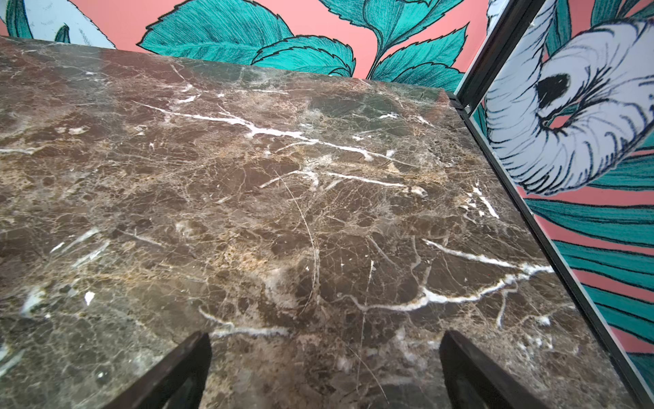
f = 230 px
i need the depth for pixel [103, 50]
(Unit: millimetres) About 323 mm.
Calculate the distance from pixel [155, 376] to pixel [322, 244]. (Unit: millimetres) roughly 133 mm
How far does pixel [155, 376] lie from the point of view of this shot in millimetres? Somewhere near 68 mm.
